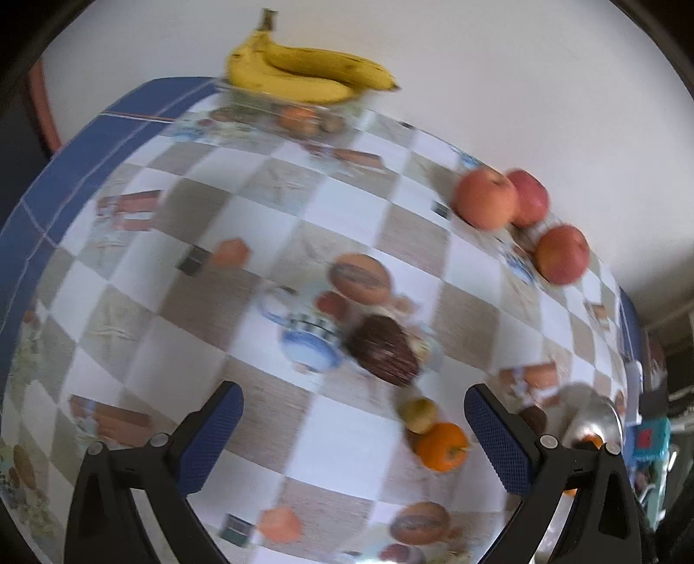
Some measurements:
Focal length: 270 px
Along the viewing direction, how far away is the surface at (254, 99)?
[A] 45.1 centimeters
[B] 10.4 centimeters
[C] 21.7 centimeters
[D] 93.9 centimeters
C
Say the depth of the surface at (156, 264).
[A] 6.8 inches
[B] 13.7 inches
A
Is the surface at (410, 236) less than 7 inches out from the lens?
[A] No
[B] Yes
A
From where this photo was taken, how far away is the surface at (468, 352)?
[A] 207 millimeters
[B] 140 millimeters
A
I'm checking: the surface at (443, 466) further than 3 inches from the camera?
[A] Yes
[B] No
A
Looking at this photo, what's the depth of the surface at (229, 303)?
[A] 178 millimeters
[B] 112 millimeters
A
